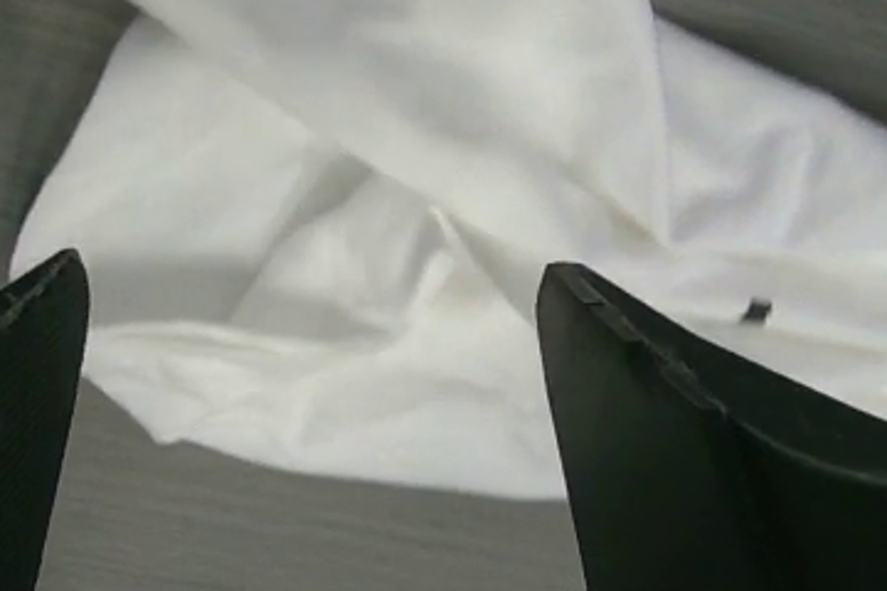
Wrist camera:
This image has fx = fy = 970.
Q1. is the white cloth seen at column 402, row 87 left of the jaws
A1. No.

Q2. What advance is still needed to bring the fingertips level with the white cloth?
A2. 8 cm.

